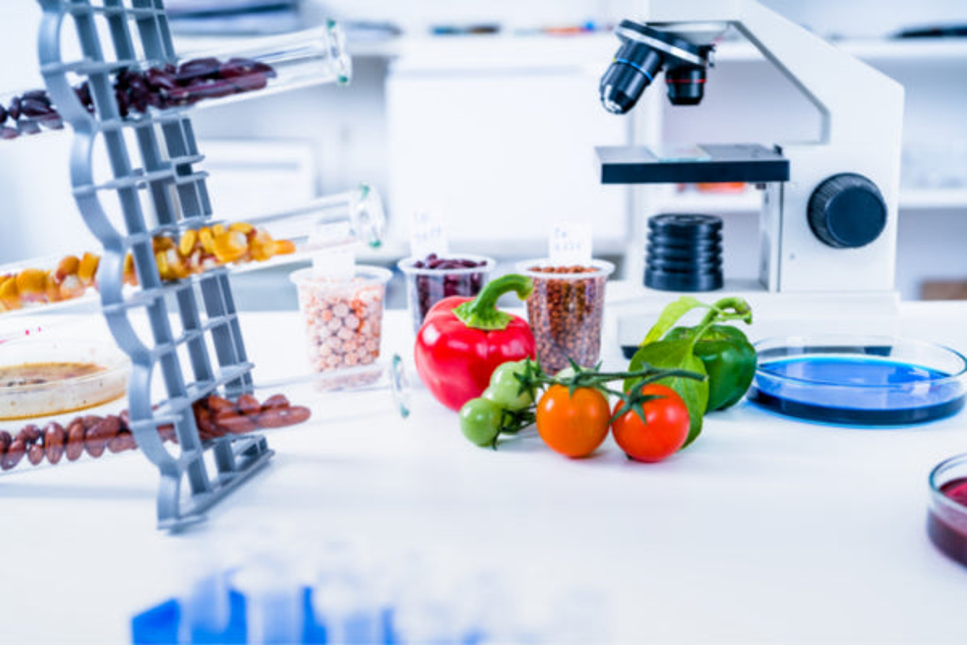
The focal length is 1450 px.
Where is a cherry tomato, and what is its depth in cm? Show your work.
Pixel: (572, 420)
Opposite edges: (537, 411), (606, 426)
Size in the image = √((606 − 537)² + (426 − 411)²) = 71 px
Actual size ≈ 3.0 cm
Distance from the camera = focal length × actual size ÷ size in the image = 1450 × 3.0 ÷ 71 = 61.3 cm
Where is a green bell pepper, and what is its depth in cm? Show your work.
Pixel: (722, 362)
Opposite edges: (700, 326), (740, 397)
Size in the image = √((740 − 700)² + (397 − 326)²) = 81 px
Actual size ≈ 3.8 cm
Distance from the camera = focal length × actual size ÷ size in the image = 1450 × 3.8 ÷ 81 = 68.0 cm
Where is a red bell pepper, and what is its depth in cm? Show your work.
Pixel: (471, 341)
Opposite edges: (427, 387), (529, 278)
Size in the image = √((529 − 427)² + (387 − 278)²) = 149 px
Actual size ≈ 7.1 cm
Distance from the camera = focal length × actual size ÷ size in the image = 1450 × 7.1 ÷ 149 = 69.1 cm
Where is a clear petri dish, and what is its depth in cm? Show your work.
Pixel: (859, 379)
Opposite edges: (756, 374), (966, 384)
Size in the image = √((966 − 756)² + (384 − 374)²) = 210 px
Actual size ≈ 9.9 cm
Distance from the camera = focal length × actual size ÷ size in the image = 1450 × 9.9 ÷ 210 = 68.4 cm
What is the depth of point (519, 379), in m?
0.638
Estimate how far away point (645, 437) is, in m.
0.617
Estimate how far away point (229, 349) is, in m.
0.631
